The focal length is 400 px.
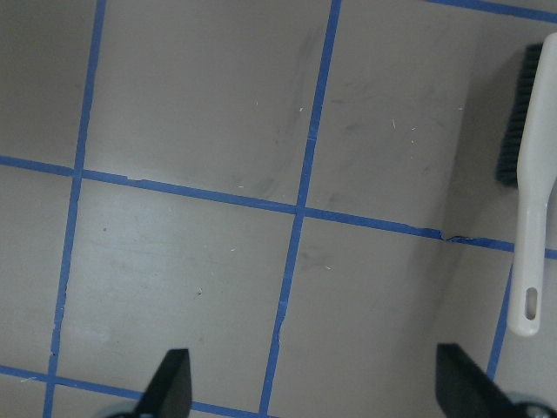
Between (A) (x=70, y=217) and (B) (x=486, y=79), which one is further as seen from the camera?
(A) (x=70, y=217)

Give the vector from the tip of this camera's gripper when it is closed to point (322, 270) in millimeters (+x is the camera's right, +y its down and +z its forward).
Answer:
(34, 7, 278)

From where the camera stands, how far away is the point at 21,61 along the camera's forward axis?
0.43m

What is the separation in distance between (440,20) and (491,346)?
350mm

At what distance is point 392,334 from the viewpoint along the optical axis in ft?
1.45

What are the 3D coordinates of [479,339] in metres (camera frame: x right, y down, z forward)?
(0.218, 0.141, 0.440)

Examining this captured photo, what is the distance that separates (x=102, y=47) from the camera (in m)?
0.42

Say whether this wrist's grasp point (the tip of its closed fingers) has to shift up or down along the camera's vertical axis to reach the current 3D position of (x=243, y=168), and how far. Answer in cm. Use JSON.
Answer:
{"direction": "up", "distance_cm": 10.2}

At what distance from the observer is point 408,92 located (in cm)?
41.9

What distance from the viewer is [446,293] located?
17.19 inches

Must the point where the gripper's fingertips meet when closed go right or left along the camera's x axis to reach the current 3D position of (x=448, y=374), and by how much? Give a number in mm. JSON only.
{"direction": "right", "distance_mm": 44}

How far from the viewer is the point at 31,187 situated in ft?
1.44

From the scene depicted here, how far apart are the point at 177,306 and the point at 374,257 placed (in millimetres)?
223

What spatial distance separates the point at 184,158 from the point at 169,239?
8.9cm

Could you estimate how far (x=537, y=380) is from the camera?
1.451 feet

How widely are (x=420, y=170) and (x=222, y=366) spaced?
305mm

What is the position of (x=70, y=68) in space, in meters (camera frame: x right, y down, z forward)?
(-0.222, -0.150, 0.426)

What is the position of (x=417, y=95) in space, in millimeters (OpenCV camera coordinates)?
(143, -119, 419)

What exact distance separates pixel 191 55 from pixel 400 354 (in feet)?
1.29

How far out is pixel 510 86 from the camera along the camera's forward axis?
41.4cm

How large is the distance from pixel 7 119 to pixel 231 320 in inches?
12.80

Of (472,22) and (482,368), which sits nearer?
(472,22)

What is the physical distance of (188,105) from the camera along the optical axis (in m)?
0.43

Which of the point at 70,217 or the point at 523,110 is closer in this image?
the point at 523,110

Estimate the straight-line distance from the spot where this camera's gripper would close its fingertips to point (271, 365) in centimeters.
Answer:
31.2
